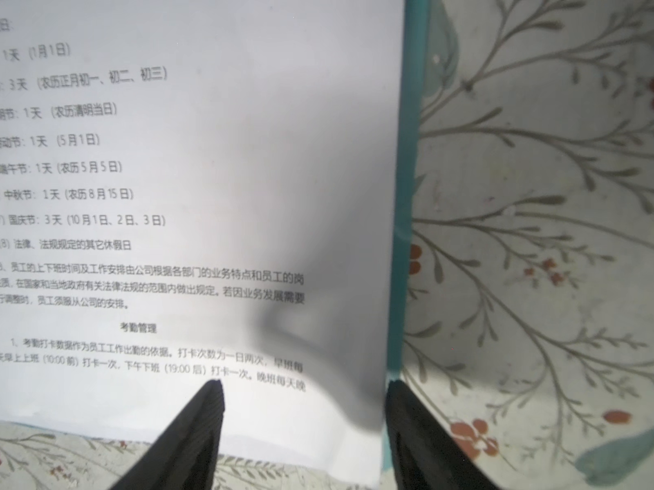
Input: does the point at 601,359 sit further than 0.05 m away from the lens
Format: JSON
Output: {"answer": true}
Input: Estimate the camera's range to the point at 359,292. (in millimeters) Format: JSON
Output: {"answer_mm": 105}
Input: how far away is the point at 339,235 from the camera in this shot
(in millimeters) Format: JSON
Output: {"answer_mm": 100}
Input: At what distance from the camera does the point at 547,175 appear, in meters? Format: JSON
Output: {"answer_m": 0.09}
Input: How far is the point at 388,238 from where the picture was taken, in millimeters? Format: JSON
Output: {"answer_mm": 100}
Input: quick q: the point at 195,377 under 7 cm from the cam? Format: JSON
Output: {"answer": false}
